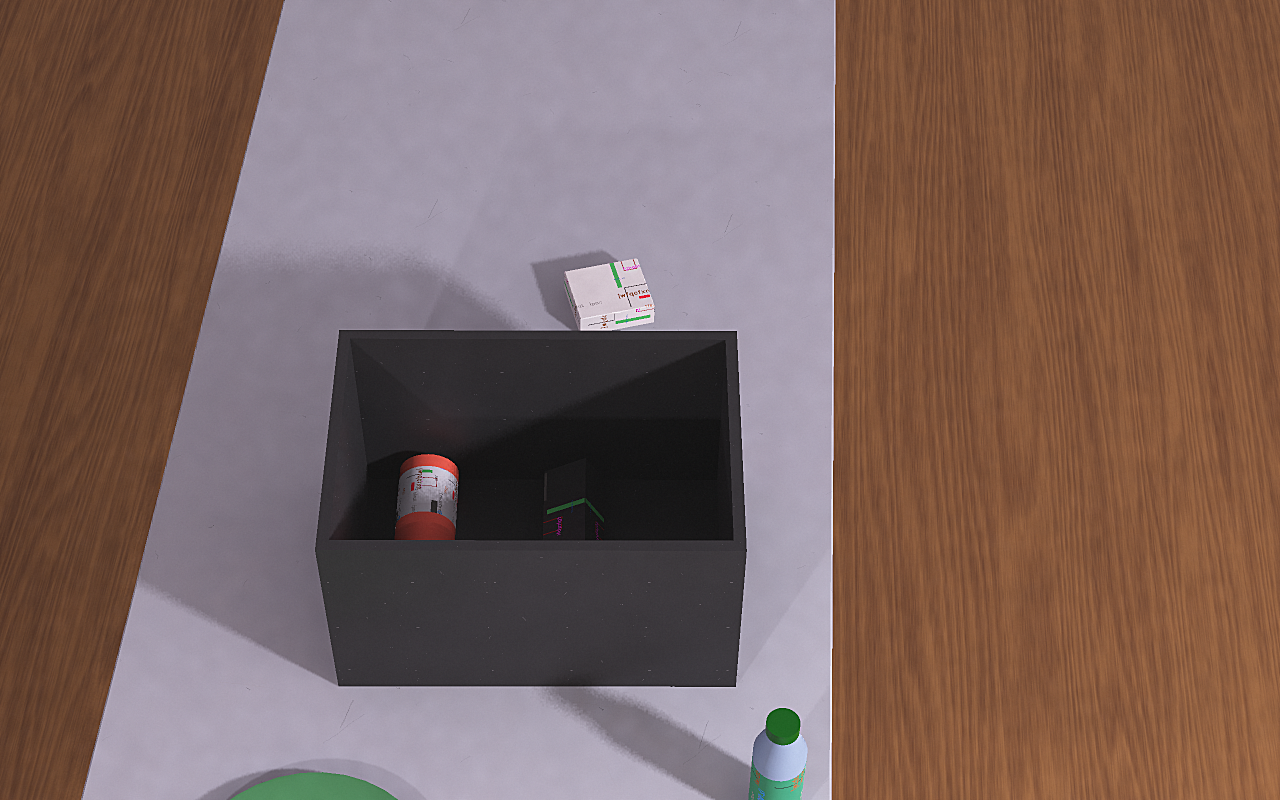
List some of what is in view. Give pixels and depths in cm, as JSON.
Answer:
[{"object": "box", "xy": [609, 296], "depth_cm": 239.9}]

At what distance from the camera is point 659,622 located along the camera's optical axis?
6.655 ft

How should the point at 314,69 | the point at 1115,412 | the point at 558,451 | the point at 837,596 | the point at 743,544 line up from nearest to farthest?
the point at 743,544 < the point at 558,451 < the point at 314,69 < the point at 837,596 < the point at 1115,412

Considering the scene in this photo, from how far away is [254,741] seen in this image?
6.784ft

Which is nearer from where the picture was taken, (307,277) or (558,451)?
(558,451)

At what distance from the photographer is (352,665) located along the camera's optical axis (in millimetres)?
2080

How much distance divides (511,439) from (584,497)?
0.100m

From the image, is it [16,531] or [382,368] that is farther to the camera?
[16,531]

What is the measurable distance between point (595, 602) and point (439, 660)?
0.175 m

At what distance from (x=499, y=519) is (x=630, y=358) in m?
0.236

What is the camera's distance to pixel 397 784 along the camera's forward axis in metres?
2.040

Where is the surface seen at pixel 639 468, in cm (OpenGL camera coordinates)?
(-0.1, -7.0, -225.5)

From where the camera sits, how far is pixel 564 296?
7.995 feet

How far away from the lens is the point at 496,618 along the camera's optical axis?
2.022 metres

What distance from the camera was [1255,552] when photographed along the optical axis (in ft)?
10.534

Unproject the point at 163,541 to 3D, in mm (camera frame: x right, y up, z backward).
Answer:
(-479, -142, -2216)

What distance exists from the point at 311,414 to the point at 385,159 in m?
0.390

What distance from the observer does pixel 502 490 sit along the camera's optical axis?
7.409ft
